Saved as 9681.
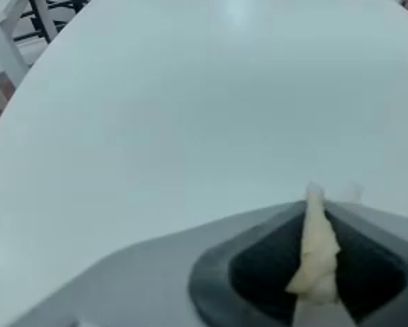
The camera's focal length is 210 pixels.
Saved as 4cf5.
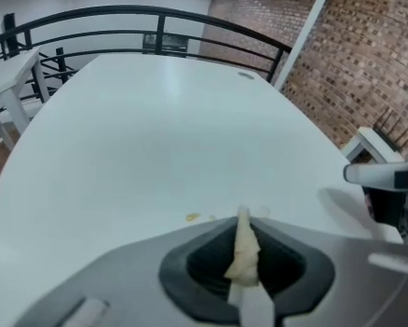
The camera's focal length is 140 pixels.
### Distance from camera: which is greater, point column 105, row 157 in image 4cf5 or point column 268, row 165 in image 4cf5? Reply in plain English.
Between point column 105, row 157 in image 4cf5 and point column 268, row 165 in image 4cf5, the greater distance from the camera belongs to point column 268, row 165 in image 4cf5.

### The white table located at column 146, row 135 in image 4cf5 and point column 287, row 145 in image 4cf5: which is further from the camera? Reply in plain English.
Checking the white table located at column 146, row 135 in image 4cf5 against point column 287, row 145 in image 4cf5, the farther from the camera turns out to be point column 287, row 145 in image 4cf5.

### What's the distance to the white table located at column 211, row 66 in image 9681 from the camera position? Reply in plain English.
The white table located at column 211, row 66 in image 9681 sits 177 millimeters from the camera.

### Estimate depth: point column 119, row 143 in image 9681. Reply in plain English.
Point column 119, row 143 in image 9681 lies at roughly 152 millimeters from the camera.

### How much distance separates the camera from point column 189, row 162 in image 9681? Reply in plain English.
As far as I can tell, point column 189, row 162 in image 9681 is 137 millimeters from the camera.

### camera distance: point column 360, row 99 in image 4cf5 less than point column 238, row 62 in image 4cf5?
yep

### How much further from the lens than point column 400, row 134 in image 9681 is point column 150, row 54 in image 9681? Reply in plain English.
The front-to-back separation from point column 400, row 134 in image 9681 back to point column 150, row 54 in image 9681 is 86 millimeters.

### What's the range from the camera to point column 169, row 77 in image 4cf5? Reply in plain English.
The distance from the camera to point column 169, row 77 in image 4cf5 is 300 millimeters.

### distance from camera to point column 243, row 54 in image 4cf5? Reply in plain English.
Point column 243, row 54 in image 4cf5 is at a depth of 2215 millimeters.

